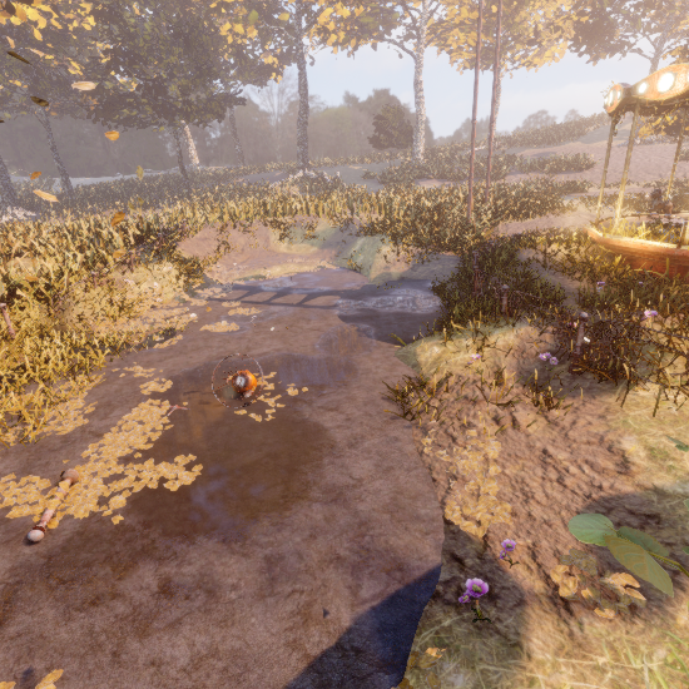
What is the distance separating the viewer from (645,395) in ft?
21.1

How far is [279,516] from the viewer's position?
5.04 metres

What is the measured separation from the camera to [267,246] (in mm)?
20504

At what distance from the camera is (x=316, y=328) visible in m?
10.9

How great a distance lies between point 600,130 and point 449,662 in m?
54.8

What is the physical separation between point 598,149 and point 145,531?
45940 millimetres

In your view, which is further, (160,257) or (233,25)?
(233,25)

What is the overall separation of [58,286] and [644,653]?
1474cm

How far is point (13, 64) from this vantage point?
33.8m

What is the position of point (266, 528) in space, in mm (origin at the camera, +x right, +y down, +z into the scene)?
(-956, 2185, 4888)

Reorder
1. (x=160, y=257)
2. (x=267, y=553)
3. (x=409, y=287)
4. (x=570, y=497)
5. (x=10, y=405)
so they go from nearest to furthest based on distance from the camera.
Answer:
(x=267, y=553) < (x=570, y=497) < (x=10, y=405) < (x=409, y=287) < (x=160, y=257)

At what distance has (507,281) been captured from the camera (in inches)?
423

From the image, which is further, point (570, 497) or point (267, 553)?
point (570, 497)

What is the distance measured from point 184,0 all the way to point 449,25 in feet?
97.4

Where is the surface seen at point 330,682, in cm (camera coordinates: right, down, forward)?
(-13, 277, 345)

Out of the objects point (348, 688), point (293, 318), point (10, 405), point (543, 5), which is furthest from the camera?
point (543, 5)

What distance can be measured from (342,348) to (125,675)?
6.93 meters

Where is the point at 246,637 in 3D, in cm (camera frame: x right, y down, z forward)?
(-92, 267, 378)

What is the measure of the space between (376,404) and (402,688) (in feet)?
14.0

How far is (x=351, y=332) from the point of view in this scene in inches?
414

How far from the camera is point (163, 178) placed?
169ft

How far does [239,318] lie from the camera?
1199cm

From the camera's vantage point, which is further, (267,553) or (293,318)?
(293,318)
